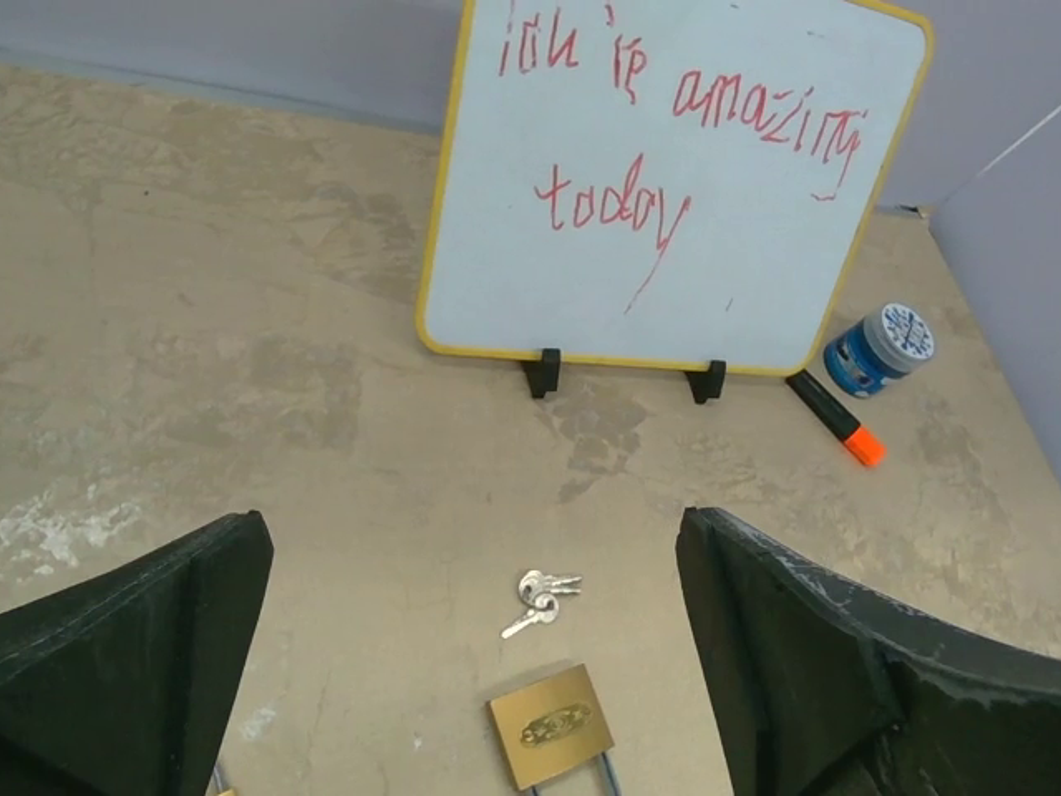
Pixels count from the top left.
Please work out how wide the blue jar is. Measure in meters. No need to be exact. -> About 0.06 m.
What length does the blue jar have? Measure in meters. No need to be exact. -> It measures roughly 0.09 m.
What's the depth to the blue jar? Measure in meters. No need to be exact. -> The depth is 0.62 m.
